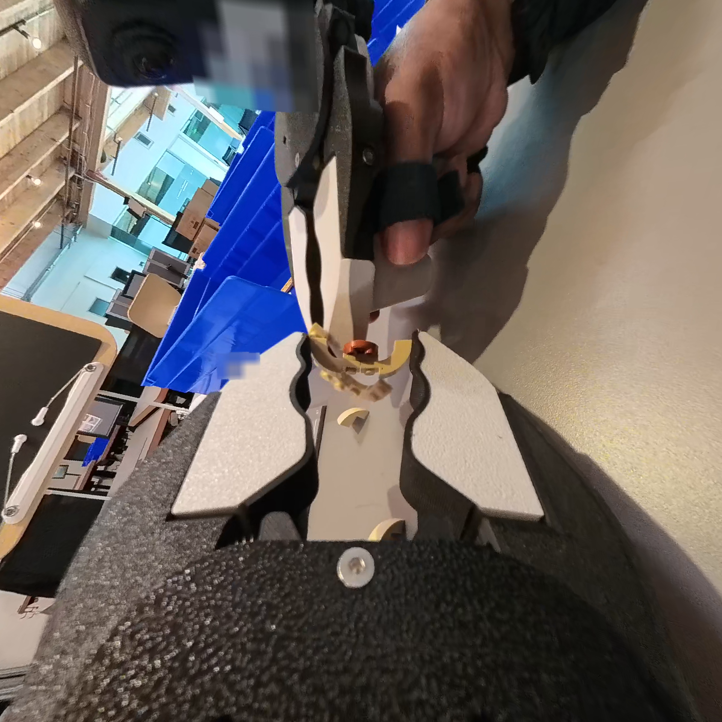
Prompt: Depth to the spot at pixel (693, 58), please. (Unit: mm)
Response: 136 millimeters

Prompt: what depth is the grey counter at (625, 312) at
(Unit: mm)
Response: 118 millimeters

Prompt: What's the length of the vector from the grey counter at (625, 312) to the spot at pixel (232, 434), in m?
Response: 0.147 meters

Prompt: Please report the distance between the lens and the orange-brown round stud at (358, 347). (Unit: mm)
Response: 131 millimeters

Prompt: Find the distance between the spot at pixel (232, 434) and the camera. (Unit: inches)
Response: 3.0 inches

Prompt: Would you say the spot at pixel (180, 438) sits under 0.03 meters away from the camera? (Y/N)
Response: N

